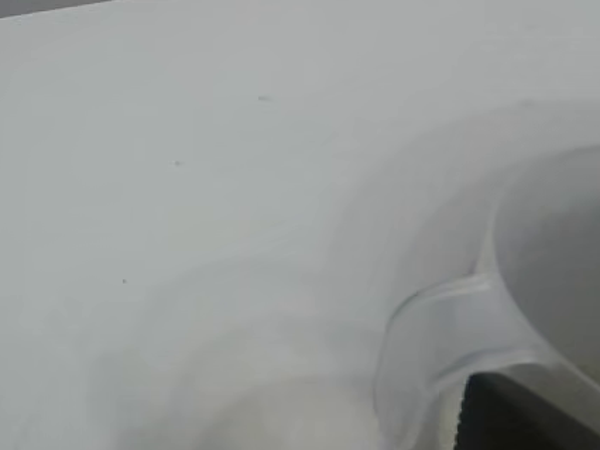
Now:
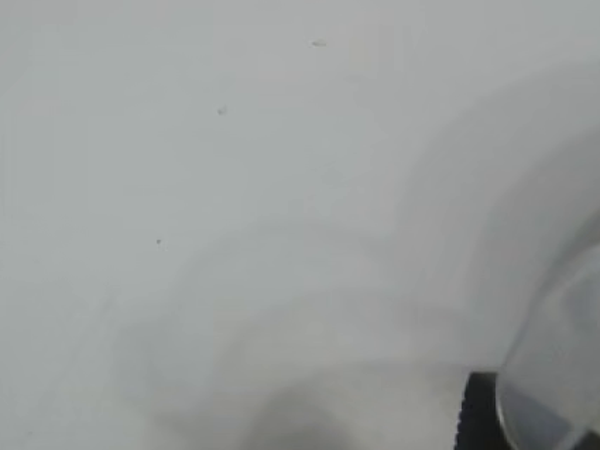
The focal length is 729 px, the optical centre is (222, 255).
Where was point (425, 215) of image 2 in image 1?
[347, 252]
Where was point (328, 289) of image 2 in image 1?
[264, 318]
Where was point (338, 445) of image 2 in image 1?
[267, 446]
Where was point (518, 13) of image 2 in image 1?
[436, 69]
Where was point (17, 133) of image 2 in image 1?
[0, 188]
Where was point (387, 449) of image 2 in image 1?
[307, 448]
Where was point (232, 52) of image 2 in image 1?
[187, 110]
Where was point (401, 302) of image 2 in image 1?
[324, 327]
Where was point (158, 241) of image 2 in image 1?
[122, 281]
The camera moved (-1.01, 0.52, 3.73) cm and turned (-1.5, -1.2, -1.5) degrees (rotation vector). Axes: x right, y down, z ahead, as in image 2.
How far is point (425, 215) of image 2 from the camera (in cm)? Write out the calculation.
In image 1: (347, 252)
Lens distortion: small
Corrected for the turn = (347, 252) rotated by (1.5, 1.2, 1.5) degrees = (363, 236)
Disparity in x = 363 − 425 = -62 px
Pixels from centre = 363 − 222 = 141 px
Depth = (focal length × move right − pixels from centre × move ahead) ÷ disparity = (729 × (-1.01) − 141 × 3.73) ÷ (-62) = (-736.29 − 525.93) ÷ (-62) = -1262.22 ÷ (-62) = 20.4 cm
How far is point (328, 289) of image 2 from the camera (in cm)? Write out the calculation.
In image 1: (264, 318)
Lens distortion: small
Corrected for the turn = (264, 318) rotated by (1.5, 1.2, 1.5) degrees = (278, 300)
Disparity in x = 278 − 328 = -50 px
Pixels from centre = 278 − 222 = 56 px
Depth = (focal length × move right − pixels from centre × move ahead) ÷ disparity = (729 × (-1.01) − 56 × 3.73) ÷ (-50) = (-736.29 − 208.88) ÷ (-50) = -945.17 ÷ (-50) = 18.9 cm
